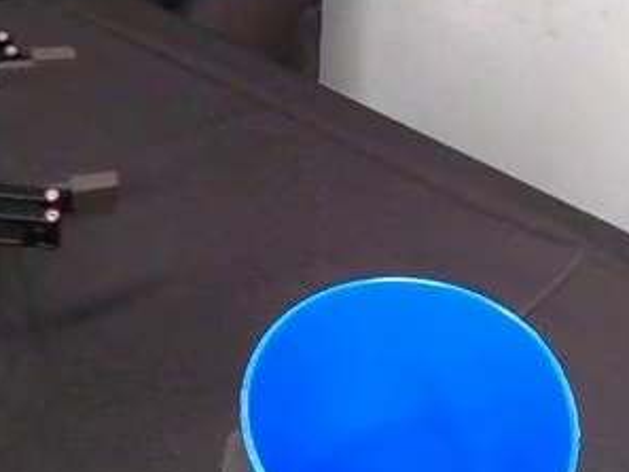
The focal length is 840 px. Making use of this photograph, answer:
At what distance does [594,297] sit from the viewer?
45.1 cm

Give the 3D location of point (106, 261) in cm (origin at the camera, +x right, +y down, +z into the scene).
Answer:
(-11.4, 1.4, 46.5)

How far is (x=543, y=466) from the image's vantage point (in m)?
0.157

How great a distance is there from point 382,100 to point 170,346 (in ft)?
2.138

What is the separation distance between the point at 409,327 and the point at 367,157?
40.3cm

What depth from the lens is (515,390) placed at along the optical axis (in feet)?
0.538

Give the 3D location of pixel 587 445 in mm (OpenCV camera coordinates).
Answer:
(121, 93, 370)

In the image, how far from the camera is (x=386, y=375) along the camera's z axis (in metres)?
0.176

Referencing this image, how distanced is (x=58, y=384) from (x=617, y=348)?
0.273m

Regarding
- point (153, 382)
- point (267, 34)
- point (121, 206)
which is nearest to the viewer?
point (153, 382)

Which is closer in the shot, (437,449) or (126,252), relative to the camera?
(437,449)

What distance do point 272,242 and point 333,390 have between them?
0.312 metres

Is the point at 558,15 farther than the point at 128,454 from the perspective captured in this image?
Yes

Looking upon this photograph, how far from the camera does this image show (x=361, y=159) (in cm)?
56.4

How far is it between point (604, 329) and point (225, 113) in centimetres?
31.5

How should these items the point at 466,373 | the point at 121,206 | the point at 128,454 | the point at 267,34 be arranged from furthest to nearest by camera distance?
the point at 267,34, the point at 121,206, the point at 128,454, the point at 466,373

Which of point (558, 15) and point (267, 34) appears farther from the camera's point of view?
point (267, 34)

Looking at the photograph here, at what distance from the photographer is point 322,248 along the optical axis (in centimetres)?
48.1

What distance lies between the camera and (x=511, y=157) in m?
0.892

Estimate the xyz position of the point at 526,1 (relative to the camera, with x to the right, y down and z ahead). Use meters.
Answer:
(0.208, -0.230, 0.799)

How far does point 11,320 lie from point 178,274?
0.088m

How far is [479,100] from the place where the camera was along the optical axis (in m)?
0.892

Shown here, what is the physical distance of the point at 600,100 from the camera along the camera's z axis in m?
0.781
